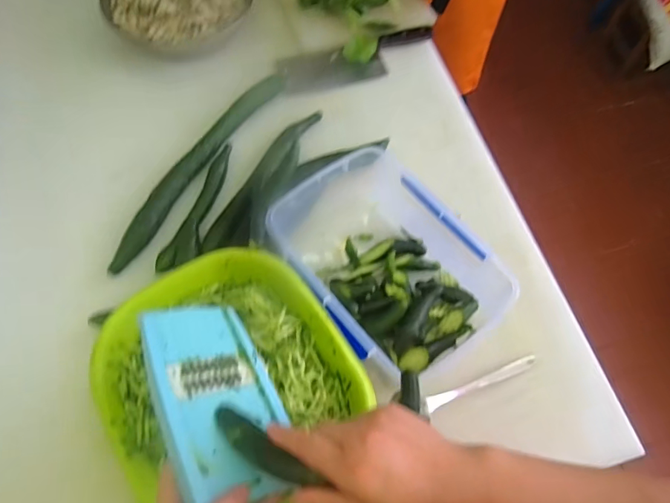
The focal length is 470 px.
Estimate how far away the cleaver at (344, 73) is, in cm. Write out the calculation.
Opposite edges: (275, 70), (431, 34)
True span ~ 30.1 cm
Span in pixels = sqrt((431 - 275)**2 + (70 - 34)**2) = 160 px
Distance from the camera = focal length * true span / span in pixels = 470 * 30.1 / 160 = 88.4 cm
